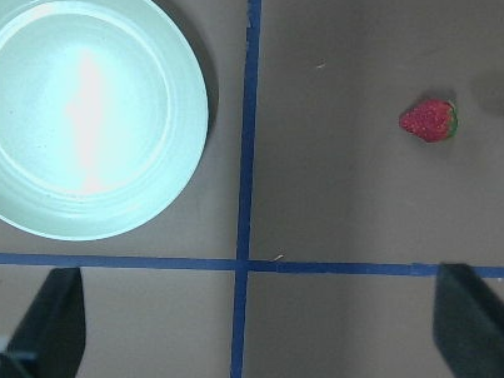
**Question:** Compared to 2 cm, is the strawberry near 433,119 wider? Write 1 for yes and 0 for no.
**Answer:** 1

